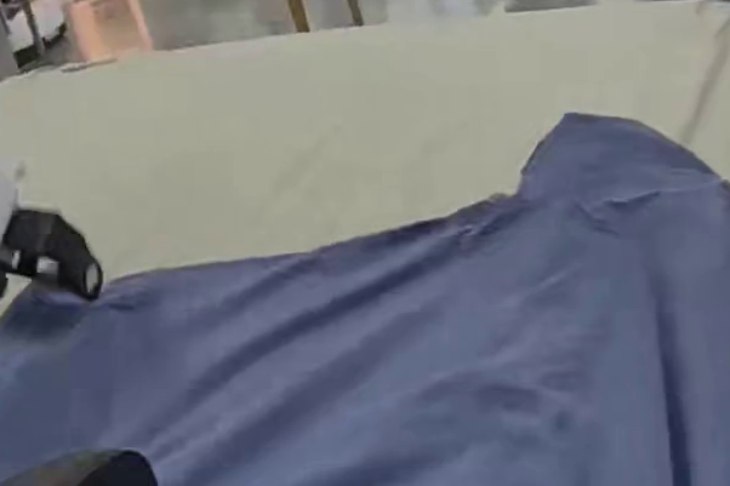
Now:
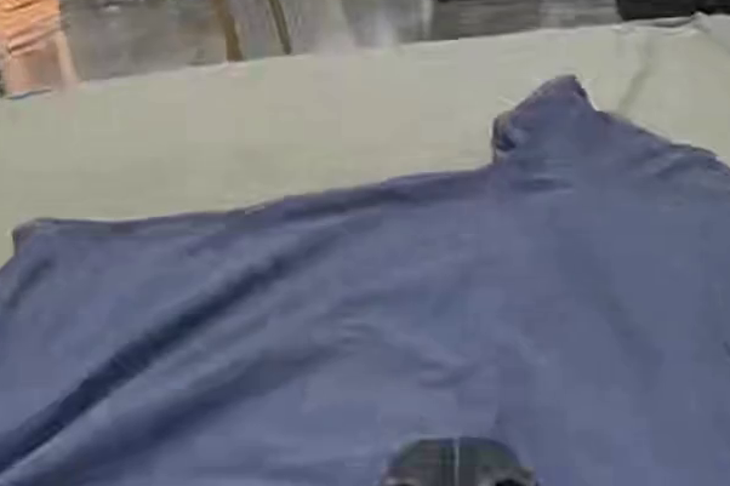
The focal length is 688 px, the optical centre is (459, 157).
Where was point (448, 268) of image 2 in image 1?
[498, 319]
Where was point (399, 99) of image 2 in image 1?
[459, 90]
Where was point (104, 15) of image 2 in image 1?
out of view
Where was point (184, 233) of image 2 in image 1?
[228, 255]
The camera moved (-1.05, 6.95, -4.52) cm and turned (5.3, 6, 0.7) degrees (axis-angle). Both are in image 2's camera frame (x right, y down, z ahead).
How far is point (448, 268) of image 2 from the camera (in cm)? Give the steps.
Same point in image 1: (498, 319)
Lens distortion: small
Without the rotation = (498, 319) rotated by (-5.3, -6, -0.7) degrees = (428, 388)
Shift in y = 388 - 268 = 120 px
Pixels from centre = 388 - 157 = 231 px
Depth = (focal length × move down - pixels from centre × move ahead) / shift = (688 × 6.95 - 231 × (-4.52)) / 120 = (4781.6 - (-1044.12)) / 120 = 5825.72 / 120 = 48.5 cm
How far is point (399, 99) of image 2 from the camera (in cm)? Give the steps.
Same point in image 1: (459, 90)
Lens distortion: small
Without the rotation = (459, 90) rotated by (-5.3, -6, -0.7) degrees = (386, 154)
Shift in y = 154 - 99 = 55 px
Pixels from centre = 154 - 157 = -3 px
Depth = (focal length × move down - pixels from centre × move ahead) / shift = (688 × 6.95 - (-3) × (-4.52)) / 55 = (4781.6 - 13.56) / 55 = 4768.04 / 55 = 86.7 cm
